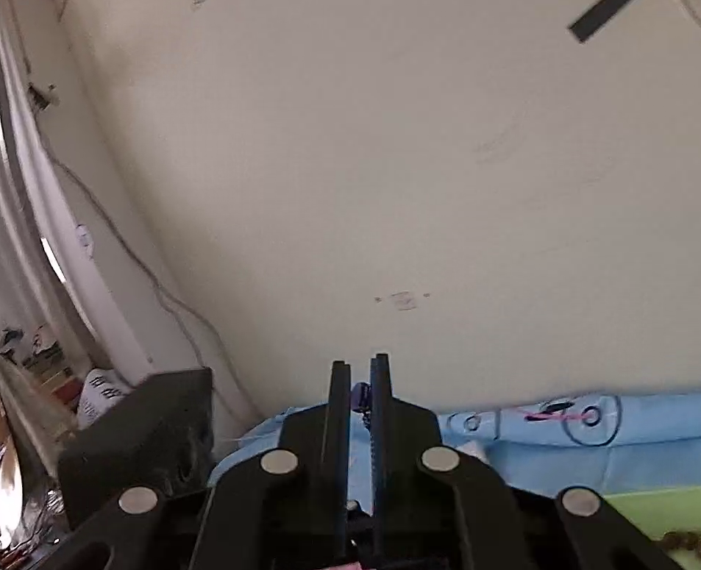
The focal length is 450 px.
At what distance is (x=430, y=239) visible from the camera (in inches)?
19.21

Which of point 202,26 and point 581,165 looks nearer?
point 581,165

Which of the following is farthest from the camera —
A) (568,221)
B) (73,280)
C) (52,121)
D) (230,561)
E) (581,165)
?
(73,280)

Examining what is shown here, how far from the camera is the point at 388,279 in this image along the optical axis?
557 mm

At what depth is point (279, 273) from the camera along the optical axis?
2.255ft

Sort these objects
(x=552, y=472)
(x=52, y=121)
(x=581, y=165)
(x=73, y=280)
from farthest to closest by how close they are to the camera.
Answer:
1. (x=73, y=280)
2. (x=52, y=121)
3. (x=552, y=472)
4. (x=581, y=165)

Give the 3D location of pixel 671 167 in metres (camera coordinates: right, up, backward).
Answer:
(0.263, 0.093, -0.297)

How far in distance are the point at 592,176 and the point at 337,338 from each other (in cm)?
43.4

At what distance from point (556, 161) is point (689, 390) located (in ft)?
0.901

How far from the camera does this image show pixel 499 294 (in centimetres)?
46.5

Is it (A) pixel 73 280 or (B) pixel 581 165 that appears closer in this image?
(B) pixel 581 165

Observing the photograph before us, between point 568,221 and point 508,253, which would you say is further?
point 508,253

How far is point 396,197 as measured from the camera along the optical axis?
489 millimetres

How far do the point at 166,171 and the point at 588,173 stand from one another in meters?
0.685

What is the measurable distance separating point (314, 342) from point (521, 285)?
37.0 centimetres

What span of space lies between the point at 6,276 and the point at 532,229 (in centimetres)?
218.5

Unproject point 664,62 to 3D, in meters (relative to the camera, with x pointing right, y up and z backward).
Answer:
(0.245, 0.170, -0.261)

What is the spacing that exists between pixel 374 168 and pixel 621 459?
40.9cm

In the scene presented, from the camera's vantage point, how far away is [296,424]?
95mm

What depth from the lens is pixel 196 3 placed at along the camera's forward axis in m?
0.516

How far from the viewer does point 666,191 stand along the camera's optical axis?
309mm

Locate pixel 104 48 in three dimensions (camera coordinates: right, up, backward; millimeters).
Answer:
(-488, 457, -710)

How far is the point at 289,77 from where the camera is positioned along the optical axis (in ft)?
1.619
